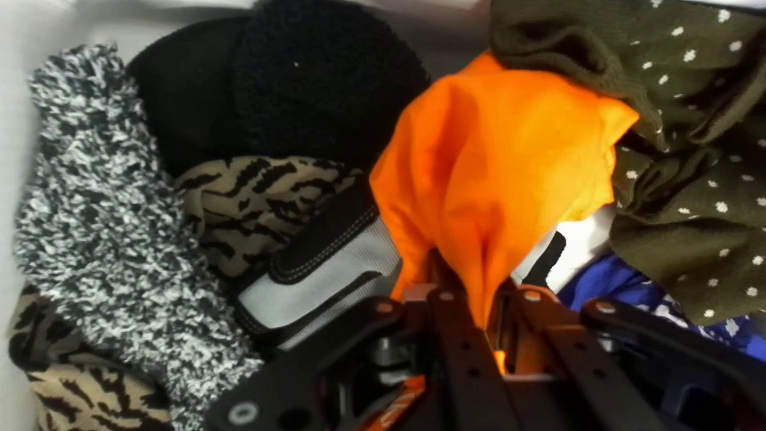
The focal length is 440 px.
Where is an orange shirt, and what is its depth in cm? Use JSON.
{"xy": [495, 165], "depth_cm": 12.5}
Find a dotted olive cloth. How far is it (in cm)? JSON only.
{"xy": [668, 54], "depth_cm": 16.0}
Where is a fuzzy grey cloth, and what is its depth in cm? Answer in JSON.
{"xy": [108, 252], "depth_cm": 16.3}
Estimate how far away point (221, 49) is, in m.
0.165
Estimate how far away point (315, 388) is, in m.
0.095
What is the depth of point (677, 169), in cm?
18.9
